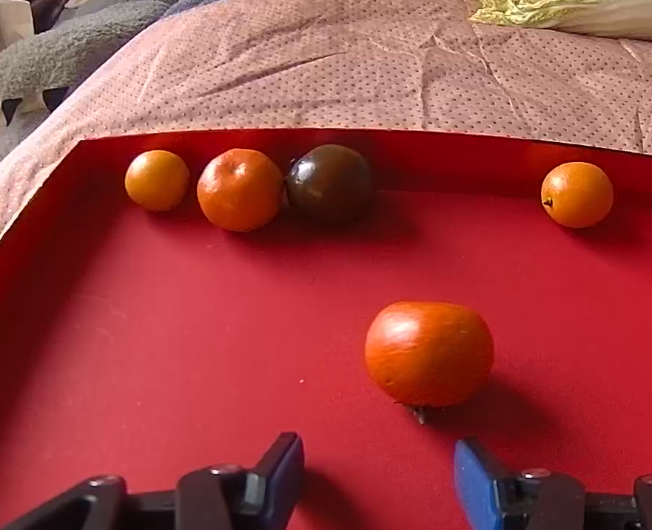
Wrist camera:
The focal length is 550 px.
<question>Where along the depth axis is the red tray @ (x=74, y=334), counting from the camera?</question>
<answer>Around 21.5 centimetres.</answer>
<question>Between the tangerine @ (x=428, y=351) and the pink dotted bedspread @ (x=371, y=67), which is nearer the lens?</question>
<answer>The tangerine, I think.</answer>
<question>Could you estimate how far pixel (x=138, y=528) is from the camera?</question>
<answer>9.3 centimetres, roughly.</answer>
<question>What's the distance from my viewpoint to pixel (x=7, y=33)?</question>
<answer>Somewhere near 95.9 centimetres.</answer>
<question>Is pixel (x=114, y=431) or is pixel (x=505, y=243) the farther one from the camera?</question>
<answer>Pixel (x=505, y=243) sits farther back.</answer>
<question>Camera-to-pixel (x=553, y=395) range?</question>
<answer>I'd estimate 18.2 centimetres.</answer>
